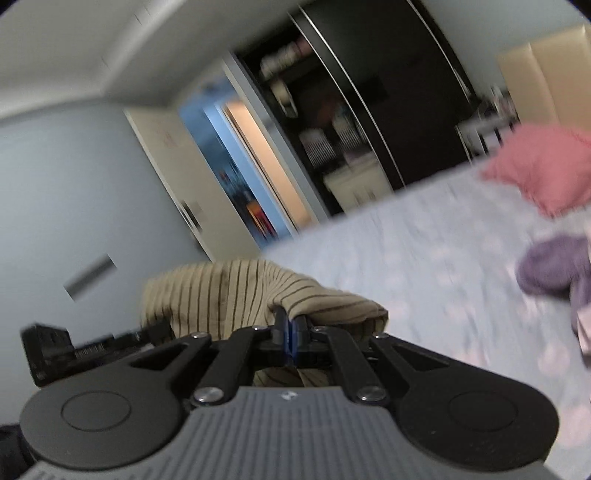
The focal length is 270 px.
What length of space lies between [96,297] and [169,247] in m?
0.74

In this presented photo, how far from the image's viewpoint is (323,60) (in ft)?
6.64

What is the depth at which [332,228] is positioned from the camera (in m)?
1.58

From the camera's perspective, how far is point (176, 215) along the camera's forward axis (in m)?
2.18

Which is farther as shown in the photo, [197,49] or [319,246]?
[197,49]

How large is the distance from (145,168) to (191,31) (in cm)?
127.7

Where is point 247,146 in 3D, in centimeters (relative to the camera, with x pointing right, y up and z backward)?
(-65.9, 148.2, -378.0)

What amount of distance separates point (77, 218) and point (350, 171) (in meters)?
2.30

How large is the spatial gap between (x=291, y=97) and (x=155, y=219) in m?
1.77

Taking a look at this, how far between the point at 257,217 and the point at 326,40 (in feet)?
9.18

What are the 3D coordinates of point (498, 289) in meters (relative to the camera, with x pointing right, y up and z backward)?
(0.482, -0.094, -0.515)

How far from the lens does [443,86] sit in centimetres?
179.6

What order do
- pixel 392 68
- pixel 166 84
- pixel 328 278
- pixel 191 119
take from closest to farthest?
1. pixel 328 278
2. pixel 392 68
3. pixel 166 84
4. pixel 191 119

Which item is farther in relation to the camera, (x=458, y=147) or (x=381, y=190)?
(x=381, y=190)

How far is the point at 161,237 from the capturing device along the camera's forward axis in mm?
1991

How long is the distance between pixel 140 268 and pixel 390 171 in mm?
2168

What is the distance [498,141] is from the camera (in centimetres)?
124.6

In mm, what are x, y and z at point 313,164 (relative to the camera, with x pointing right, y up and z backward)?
(193, 838, -2635)

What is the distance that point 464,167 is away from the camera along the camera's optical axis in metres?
1.29

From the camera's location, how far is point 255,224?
166.61 inches

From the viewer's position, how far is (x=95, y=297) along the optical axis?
1403 mm

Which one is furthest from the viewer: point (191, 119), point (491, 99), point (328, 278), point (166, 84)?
point (191, 119)

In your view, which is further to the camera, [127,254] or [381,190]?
[381,190]
